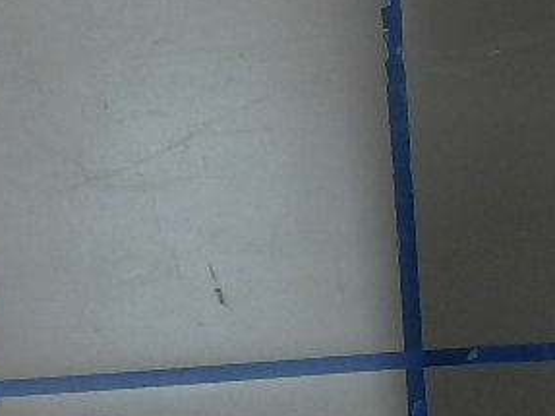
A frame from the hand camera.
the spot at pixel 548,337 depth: 19.4 in.
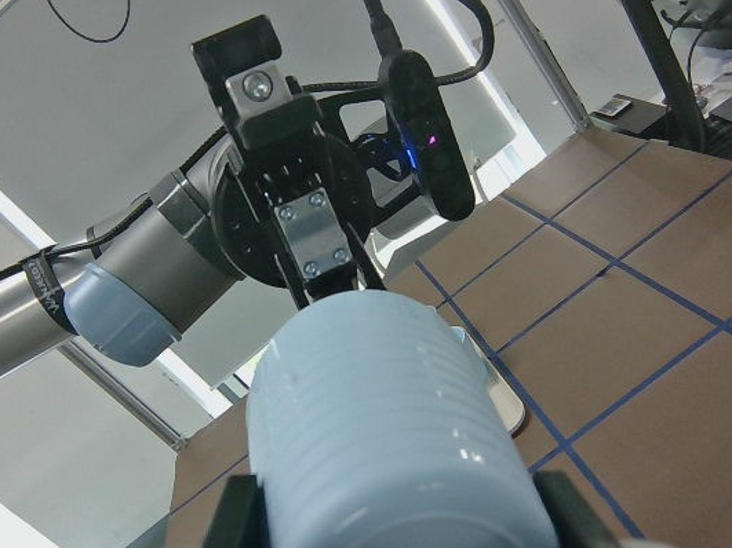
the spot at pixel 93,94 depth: 76.7 in.
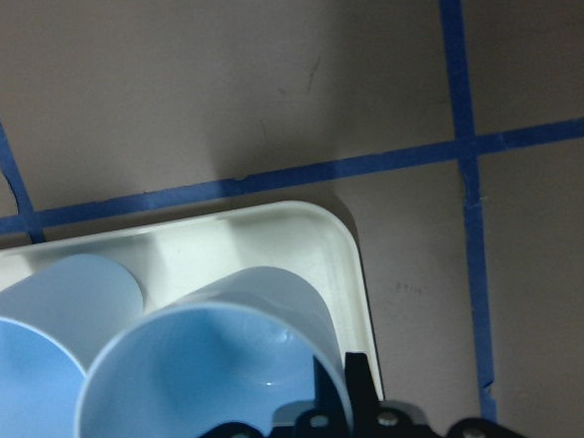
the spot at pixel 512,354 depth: 10.7 in.
